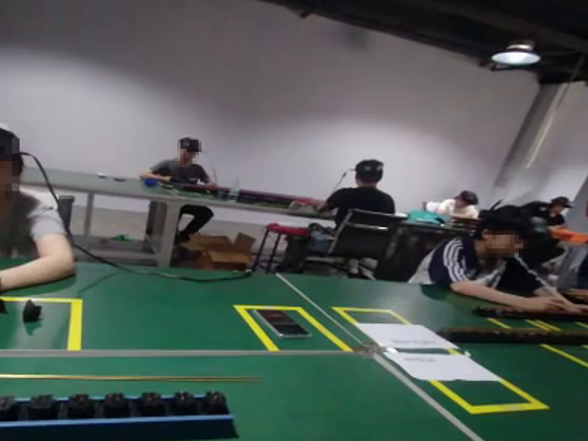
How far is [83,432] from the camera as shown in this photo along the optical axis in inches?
20.21

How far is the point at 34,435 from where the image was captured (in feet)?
1.608

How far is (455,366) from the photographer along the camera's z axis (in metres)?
0.986

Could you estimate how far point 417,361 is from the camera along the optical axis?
3.191 ft

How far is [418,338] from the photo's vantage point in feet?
3.717

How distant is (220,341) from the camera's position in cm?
90.4

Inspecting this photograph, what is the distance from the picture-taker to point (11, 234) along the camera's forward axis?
1292mm
